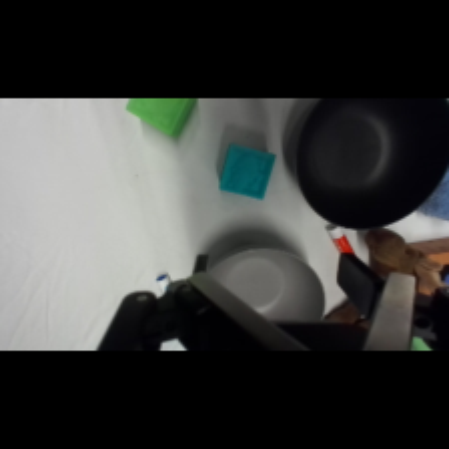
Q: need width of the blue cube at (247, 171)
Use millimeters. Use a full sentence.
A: The physical width of the blue cube at (247, 171) comes out to 53 mm.
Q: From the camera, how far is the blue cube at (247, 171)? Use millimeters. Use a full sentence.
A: The blue cube at (247, 171) sits 289 mm from the camera.
